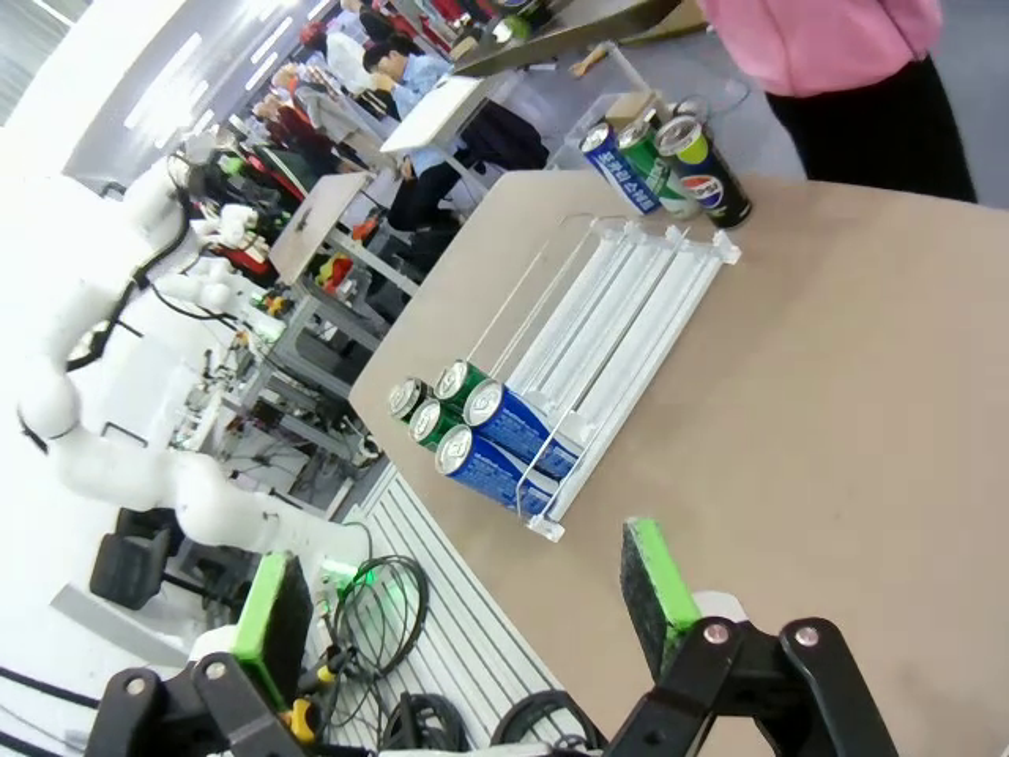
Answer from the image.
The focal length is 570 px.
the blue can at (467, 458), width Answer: Roughly 4.8 centimeters
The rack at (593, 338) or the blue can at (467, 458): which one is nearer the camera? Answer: The blue can
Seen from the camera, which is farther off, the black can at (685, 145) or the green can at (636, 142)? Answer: The green can
